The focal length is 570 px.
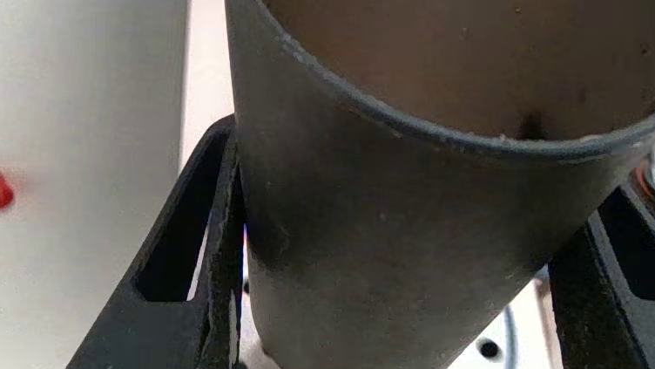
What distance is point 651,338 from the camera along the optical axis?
0.107 meters

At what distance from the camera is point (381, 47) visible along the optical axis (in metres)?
0.176

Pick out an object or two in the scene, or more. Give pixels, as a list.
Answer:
- cup (403, 252)

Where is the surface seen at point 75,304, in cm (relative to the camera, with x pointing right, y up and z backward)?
(-6.9, -3.2, -15.6)

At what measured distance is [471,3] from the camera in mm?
161

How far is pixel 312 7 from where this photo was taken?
0.524 feet

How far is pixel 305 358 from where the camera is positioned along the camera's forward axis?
18.0 cm

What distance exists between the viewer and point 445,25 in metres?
0.169

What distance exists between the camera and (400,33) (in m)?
0.173

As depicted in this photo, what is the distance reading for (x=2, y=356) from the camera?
0.148 metres
